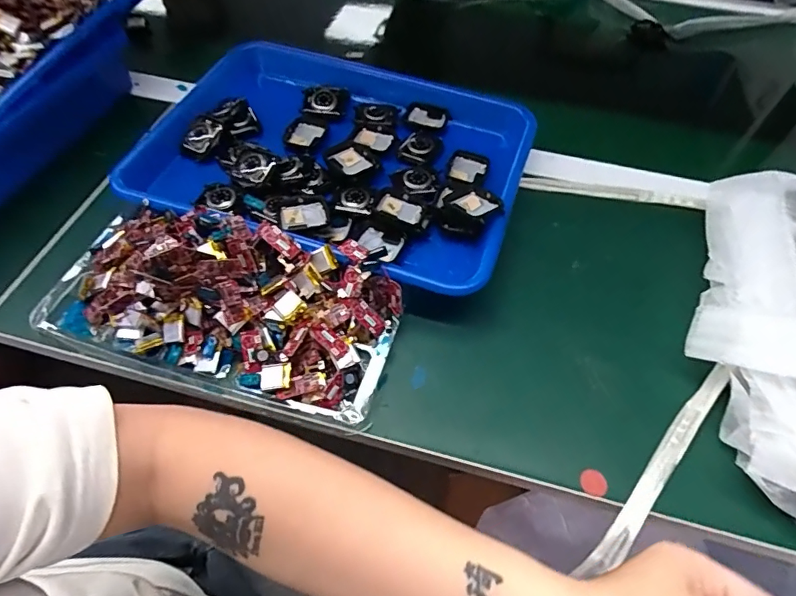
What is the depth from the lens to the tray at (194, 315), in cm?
36.6
